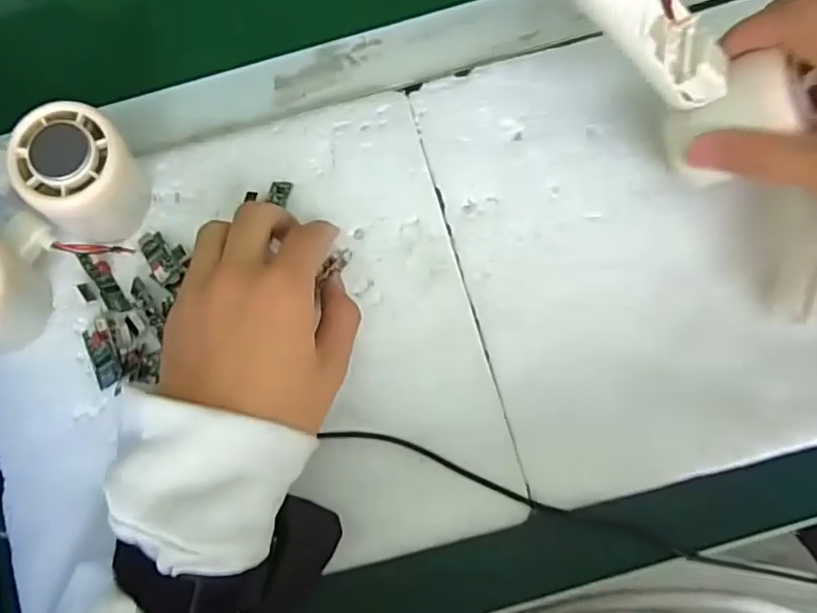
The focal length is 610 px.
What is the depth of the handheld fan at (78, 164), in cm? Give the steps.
Endpoints: (8, 176), (145, 176)
Actual span ~ 7.1 cm
Span in pixels = 145 - 8 = 137 px
Depth = focal length * actual span / span in pixels = 610 * 7.1 / 137 = 31.6 cm
